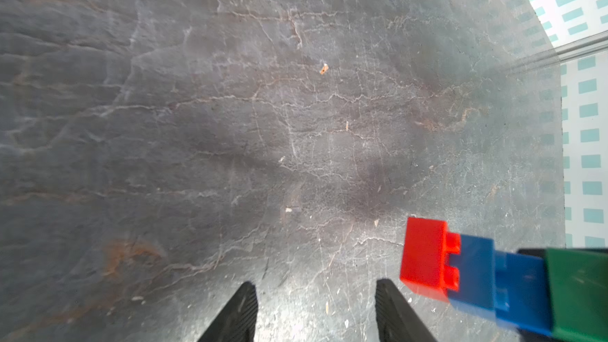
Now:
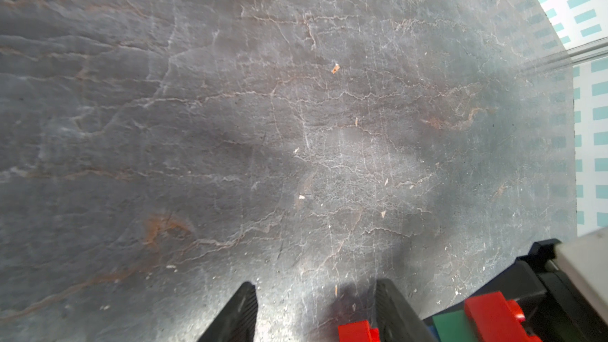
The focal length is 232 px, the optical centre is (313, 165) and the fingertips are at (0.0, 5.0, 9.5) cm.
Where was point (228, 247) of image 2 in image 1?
[205, 270]
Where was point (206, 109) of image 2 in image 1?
[177, 117]
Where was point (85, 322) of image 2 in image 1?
out of view
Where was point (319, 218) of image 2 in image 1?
[307, 232]
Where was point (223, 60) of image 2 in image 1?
[196, 61]
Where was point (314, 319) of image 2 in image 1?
[303, 341]
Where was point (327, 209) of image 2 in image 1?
[316, 221]
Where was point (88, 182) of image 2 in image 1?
[31, 207]
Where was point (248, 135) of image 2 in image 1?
[227, 144]
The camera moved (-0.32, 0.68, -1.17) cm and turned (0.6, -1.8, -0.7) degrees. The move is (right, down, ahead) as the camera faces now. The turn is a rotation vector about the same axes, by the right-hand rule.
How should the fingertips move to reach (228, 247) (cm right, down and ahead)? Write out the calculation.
In image 1: (205, 270)
Lens distortion: small
With the camera's turn undone = (205, 270) rotated by (-0.6, 1.8, 0.7) degrees = (212, 270)
Disparity in y = 270 - 247 = 23 px
Pixels from centre = 270 - 165 = 105 px
Depth = (focal length * move down - pixels from centre * move ahead) / disparity = (232 * 0.68 - 105 * (-1.17)) / 23 = (157.76 - (-122.85)) / 23 = 280.61 / 23 = 12.2 cm
Right of the camera: about -4.5 cm
Down from the camera: about 4.1 cm
Offset = (right, down, depth) - fingertips = (-4.5, 4.1, 12.2) - (0.0, 5.0, 9.5) = (-4.5, -0.9, 2.7) cm
Between the fingers? no
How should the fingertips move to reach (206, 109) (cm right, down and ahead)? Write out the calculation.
In image 1: (177, 117)
Lens distortion: small
With the camera's turn undone = (177, 117) rotated by (-0.6, 1.8, 0.7) degrees = (187, 119)
Disparity in x = 187 - 206 = -19 px
Pixels from centre = 187 - 313 = -126 px
Depth = (focal length * move right - pixels from centre * move ahead) / disparity = (232 * (-0.32) - (-126) * (-1.17)) / (-19) = (-74.24 - 147.42) / (-19) = -221.66 / (-19) = 11.7 cm
Right of the camera: about -5.4 cm
Down from the camera: about -2.6 cm
Offset = (right, down, depth) - fingertips = (-5.4, -2.6, 11.7) - (0.0, 5.0, 9.5) = (-5.4, -7.6, 2.2) cm
Between the fingers? no
